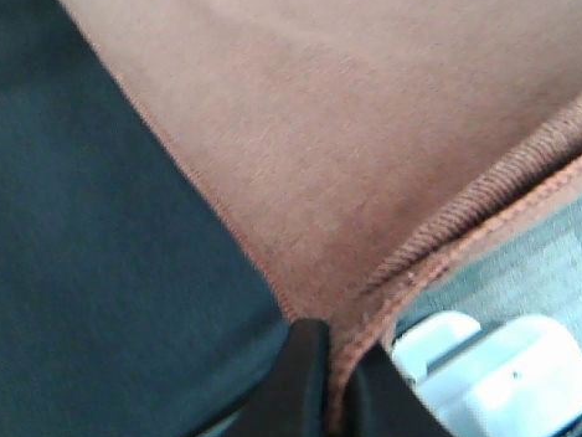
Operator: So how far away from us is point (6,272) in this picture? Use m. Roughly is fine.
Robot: About 0.34 meters.
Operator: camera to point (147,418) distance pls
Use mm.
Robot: About 349 millimeters.
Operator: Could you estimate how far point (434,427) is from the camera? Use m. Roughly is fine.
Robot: About 0.08 meters.
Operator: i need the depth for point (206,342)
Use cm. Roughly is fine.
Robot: About 36 centimeters.
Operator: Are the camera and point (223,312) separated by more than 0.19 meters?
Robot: Yep.
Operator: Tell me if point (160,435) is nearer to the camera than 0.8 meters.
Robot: Yep.
